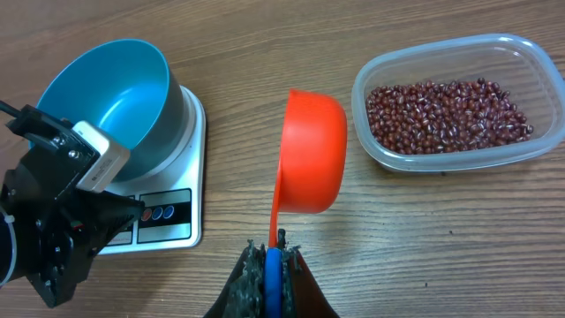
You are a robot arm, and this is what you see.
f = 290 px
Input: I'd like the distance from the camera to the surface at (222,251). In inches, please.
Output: 12.1 in.
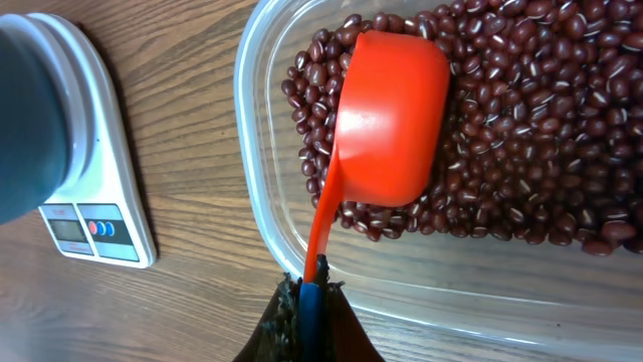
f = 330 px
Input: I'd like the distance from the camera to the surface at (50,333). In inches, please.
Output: 17.6 in.
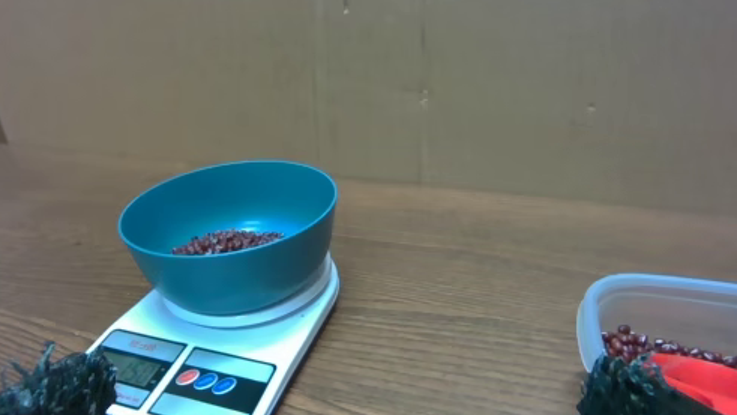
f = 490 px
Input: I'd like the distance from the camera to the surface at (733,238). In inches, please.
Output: 19.8 in.
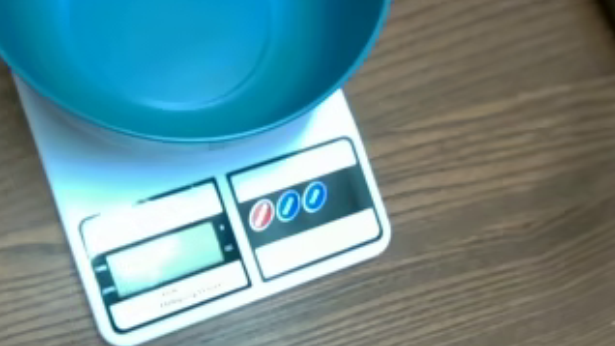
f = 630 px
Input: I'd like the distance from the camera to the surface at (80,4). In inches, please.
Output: 11.4 in.
